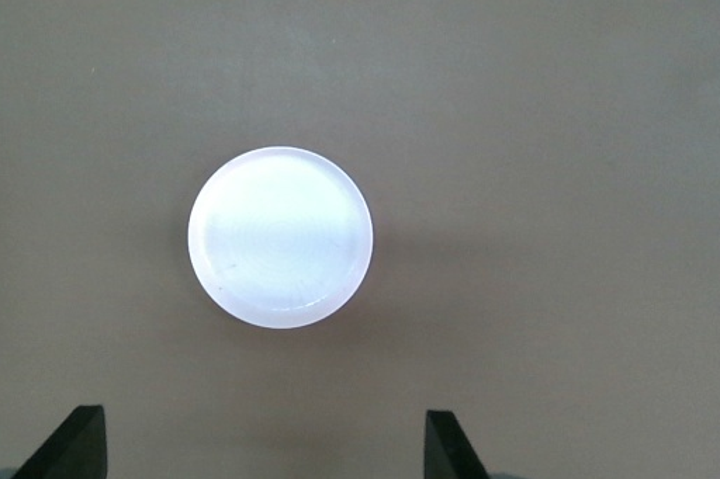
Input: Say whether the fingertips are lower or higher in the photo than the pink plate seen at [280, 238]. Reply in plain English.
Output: The fingertips are lower in the photo.
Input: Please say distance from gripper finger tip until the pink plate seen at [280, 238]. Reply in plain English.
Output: The pink plate sits 15.4 inches from the gripper's fingertips.
